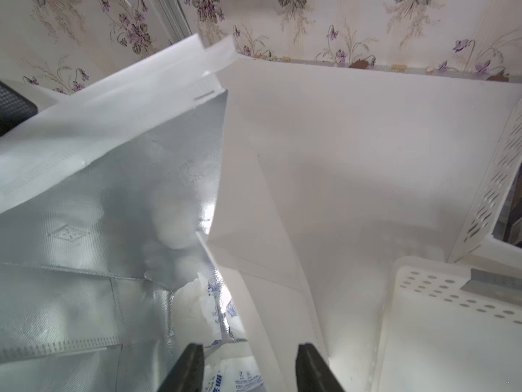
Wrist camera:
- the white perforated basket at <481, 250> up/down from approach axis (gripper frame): down 5.0 cm
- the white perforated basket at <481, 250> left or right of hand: right
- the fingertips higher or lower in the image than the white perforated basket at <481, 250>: lower
